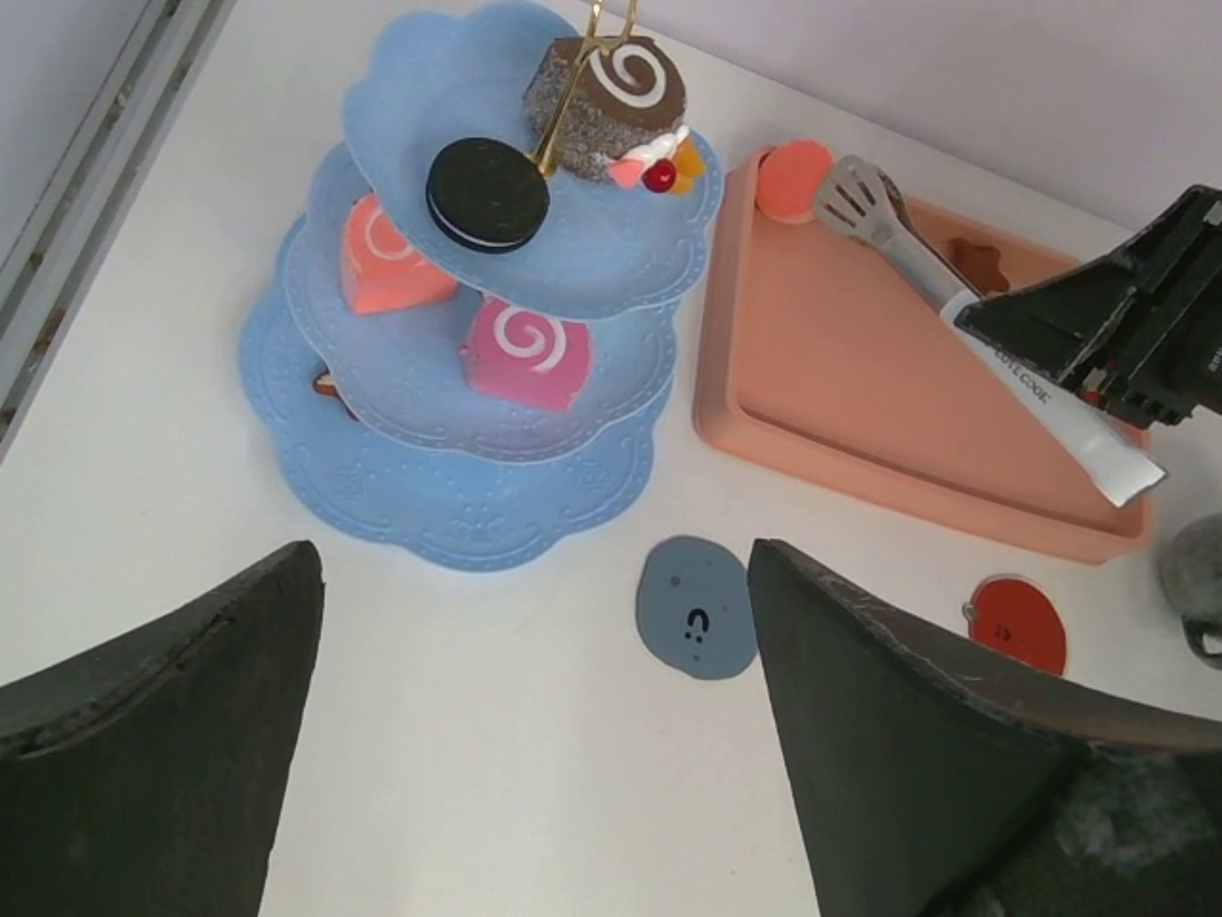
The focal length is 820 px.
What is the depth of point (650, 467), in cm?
51.0
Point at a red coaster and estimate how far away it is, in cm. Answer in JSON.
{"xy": [1014, 625], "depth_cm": 56.3}
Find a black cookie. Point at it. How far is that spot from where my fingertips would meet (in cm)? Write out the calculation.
Where the fingertips would meet: at (535, 559), depth ≈ 14.9 cm
Black cookie: at (487, 186), depth ≈ 30.5 cm
Ahead = object depth - fingertip depth = 30.5 - 14.9 = 15.6 cm
Right of the fingertips ≈ -2.0 cm
Down from the fingertips ≈ -12.0 cm
Distance = sqrt(ahead^2 + right^2 + down^2) = sqrt(15.6^2 + (-2.0)^2 + (-12.0)^2) = 19.8 cm
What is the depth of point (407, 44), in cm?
32.3
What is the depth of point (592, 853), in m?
0.453
